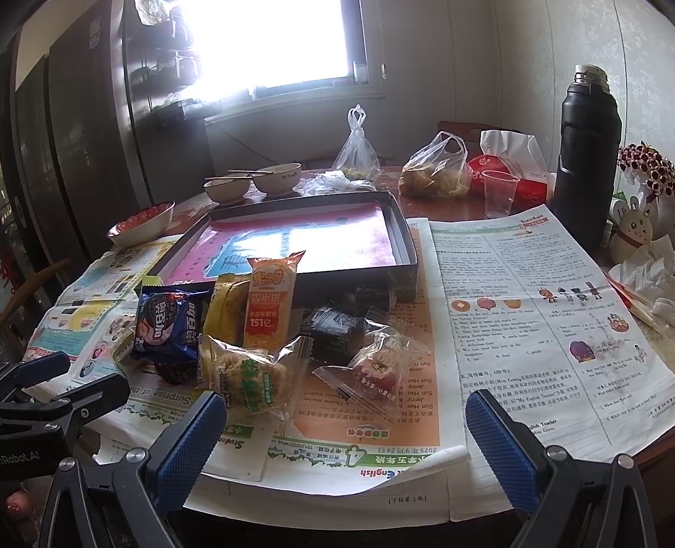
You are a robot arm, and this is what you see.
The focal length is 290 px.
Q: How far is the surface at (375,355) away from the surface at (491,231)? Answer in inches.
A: 12.1 in.
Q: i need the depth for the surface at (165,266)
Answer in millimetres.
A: 331 mm.
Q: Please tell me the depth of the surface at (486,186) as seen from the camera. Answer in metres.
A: 0.421 m.
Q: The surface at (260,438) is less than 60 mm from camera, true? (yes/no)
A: No.
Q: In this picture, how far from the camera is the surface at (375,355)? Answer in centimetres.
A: 17.5 cm.
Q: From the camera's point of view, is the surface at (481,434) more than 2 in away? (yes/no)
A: Yes.
